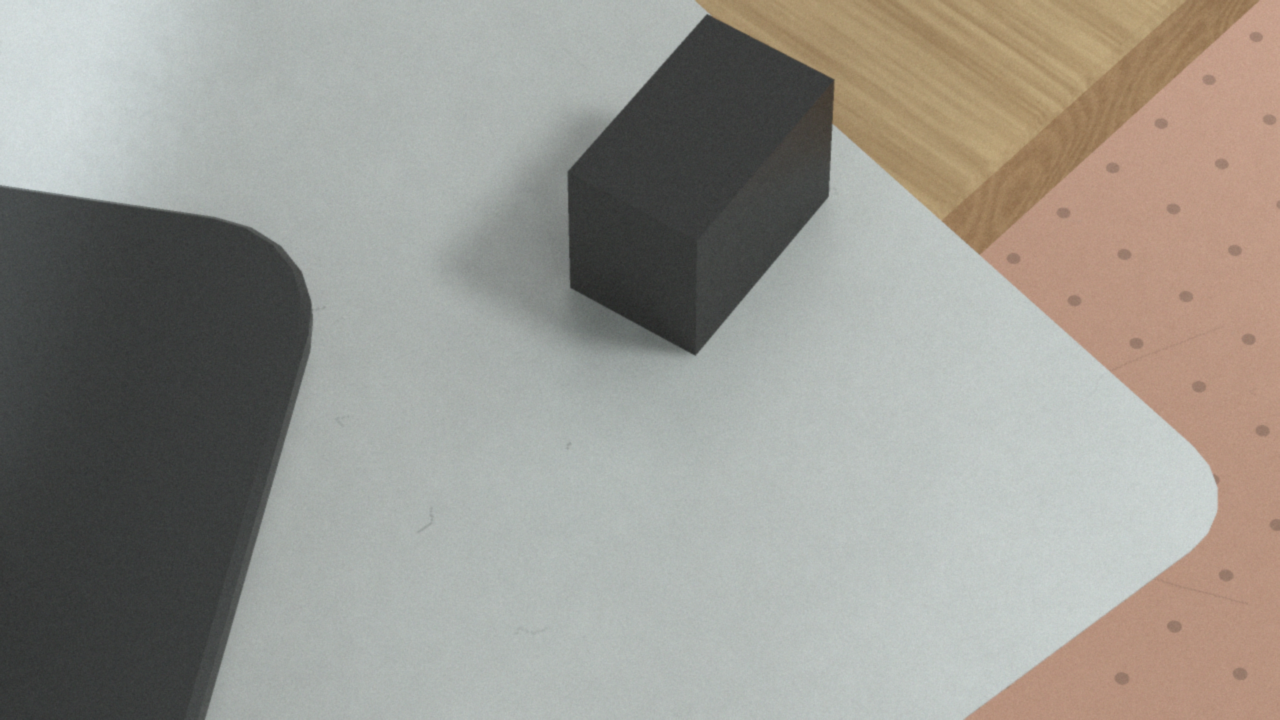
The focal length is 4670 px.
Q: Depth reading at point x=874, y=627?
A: Approx. 90.4cm
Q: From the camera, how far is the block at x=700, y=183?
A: Approx. 92.1cm
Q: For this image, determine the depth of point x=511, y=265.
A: Approx. 95.7cm
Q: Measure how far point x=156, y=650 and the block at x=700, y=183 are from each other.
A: Approx. 14.1cm
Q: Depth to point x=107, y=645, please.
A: Approx. 89.0cm
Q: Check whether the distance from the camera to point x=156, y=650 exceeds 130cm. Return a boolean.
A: False
